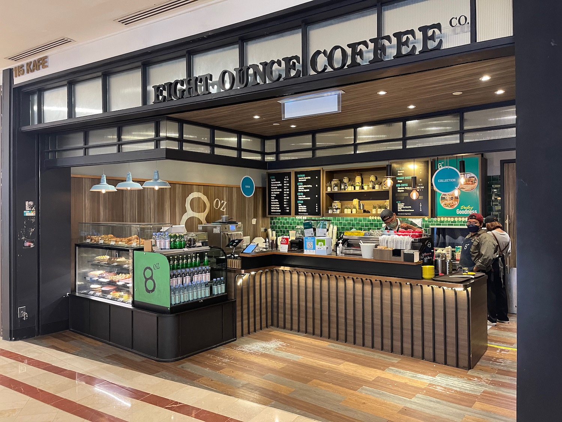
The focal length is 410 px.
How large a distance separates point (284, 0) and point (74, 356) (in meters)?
5.04

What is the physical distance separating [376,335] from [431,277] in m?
1.14

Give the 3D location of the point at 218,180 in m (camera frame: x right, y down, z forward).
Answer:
(-1.32, -0.65, 8.59)

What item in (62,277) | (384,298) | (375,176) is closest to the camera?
(384,298)

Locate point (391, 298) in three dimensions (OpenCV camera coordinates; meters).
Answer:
(1.49, 1.18, 5.46)

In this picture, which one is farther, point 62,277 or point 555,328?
point 62,277

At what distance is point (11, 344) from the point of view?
599 centimetres

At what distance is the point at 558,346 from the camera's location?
2426mm

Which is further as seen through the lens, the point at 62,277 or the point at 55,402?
the point at 62,277

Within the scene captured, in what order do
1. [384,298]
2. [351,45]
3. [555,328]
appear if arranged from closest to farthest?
[555,328], [351,45], [384,298]

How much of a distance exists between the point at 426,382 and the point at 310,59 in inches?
142

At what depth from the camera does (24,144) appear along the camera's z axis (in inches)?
247

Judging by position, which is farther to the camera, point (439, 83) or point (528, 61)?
point (439, 83)

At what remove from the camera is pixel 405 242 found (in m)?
5.50

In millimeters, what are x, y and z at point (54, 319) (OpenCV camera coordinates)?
(-3641, 1743, 6539)

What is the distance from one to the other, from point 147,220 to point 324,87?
4761mm

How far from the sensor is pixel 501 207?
7.46 metres

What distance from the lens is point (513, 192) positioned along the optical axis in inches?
291

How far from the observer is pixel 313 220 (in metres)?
9.08

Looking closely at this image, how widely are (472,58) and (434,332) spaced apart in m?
3.47

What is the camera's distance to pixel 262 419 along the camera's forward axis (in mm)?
3688

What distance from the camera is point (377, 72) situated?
3.21m

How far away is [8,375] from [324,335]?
4.09m
